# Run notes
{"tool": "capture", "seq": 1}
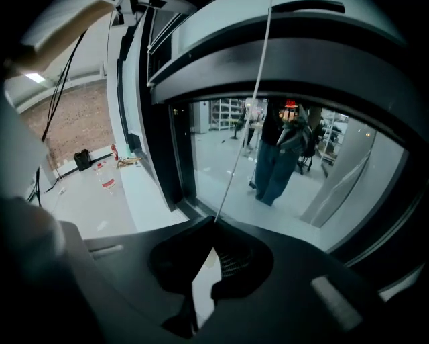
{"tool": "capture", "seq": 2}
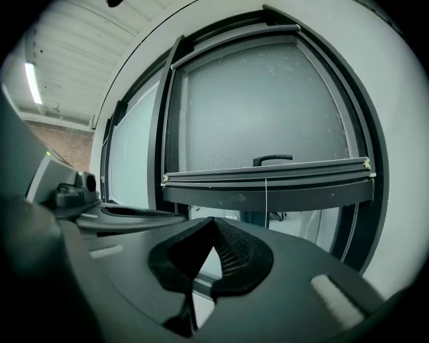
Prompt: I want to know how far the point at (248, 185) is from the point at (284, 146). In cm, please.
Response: 21.7 cm

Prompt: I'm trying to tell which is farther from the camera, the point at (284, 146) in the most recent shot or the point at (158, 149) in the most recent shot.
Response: the point at (158, 149) in the most recent shot

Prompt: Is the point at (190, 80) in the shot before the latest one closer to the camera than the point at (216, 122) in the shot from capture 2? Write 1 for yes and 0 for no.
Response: 1

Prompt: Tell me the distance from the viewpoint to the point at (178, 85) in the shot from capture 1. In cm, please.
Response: 21.5 cm

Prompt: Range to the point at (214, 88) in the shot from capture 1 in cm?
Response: 17.5 cm

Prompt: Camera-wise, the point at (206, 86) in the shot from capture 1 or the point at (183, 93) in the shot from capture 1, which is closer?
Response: the point at (206, 86) in the shot from capture 1

